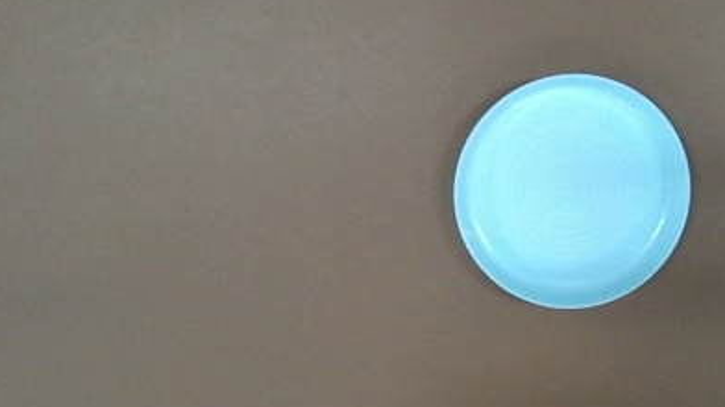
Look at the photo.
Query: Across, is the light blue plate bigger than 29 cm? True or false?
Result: false
